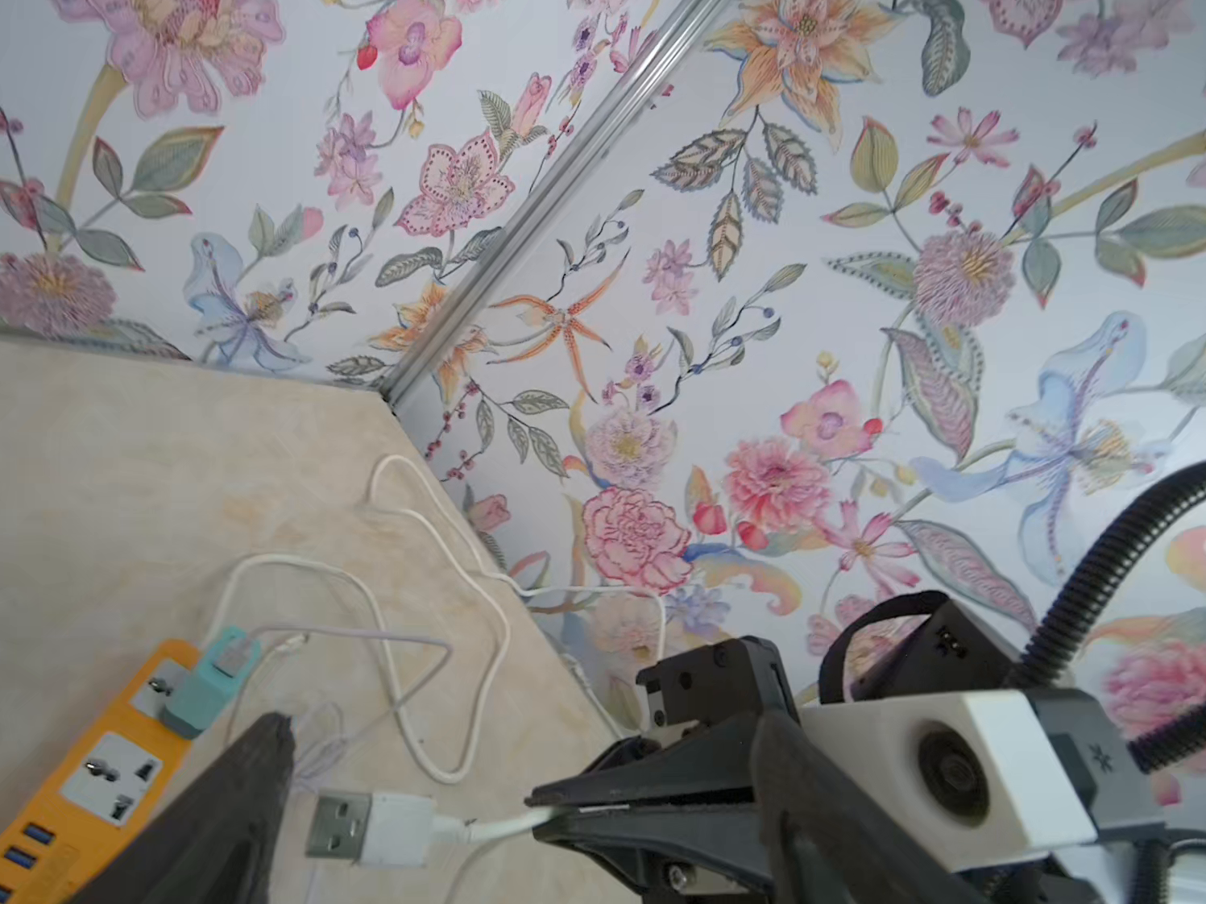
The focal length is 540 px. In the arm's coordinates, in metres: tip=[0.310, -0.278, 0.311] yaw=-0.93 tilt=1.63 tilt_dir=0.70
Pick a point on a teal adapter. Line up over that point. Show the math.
Teal adapter: pixel (210, 678)
Going straight down, the gripper lands: below the image
Gap right in the image ≈ -0.029 m
Gap up in the image ≈ 0.160 m
Image right, in the arm's axes = (cos(yaw), sin(yaw)) = (cos(-0.93), sin(-0.93)) = (0.598, -0.802)
Image up, in the arm's axes = (-sin(yaw), cos(yaw)) = (0.802, 0.598)
Move = gap right × image right + gap up × image up = -0.029 × (0.598, -0.802) + 0.160 × (0.802, 0.598) = (0.111, 0.119) m
Goal = tip + move = (0.310, -0.278) + (0.111, 0.119) = (0.421, -0.159) m
Length of the move = √(0.111² + 0.119²) = 0.163 m
Already lined up (within 0.02 m)? 0.163 ≥ 0.02, so no
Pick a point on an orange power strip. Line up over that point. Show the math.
Orange power strip: pixel (94, 787)
Going straight down, the gripper lands: below the image
Gap right in the image ≈ -0.042 m
Gap up in the image ≈ 0.120 m
Image right, in the arm's axes = (cos(yaw), sin(yaw)) = (cos(-0.93), sin(-0.93)) = (0.598, -0.802)
Image up, in the arm's axes = (-sin(yaw), cos(yaw)) = (0.802, 0.598)
Move = gap right × image right + gap up × image up = -0.042 × (0.598, -0.802) + 0.120 × (0.802, 0.598) = (0.071, 0.105) m
Goal = tip + move = (0.310, -0.278) + (0.071, 0.105) = (0.381, -0.173) m
Length of the move = √(0.071² + 0.105²) = 0.127 m
Already lined up (within 0.02 m)? 0.127 ≥ 0.02, so no
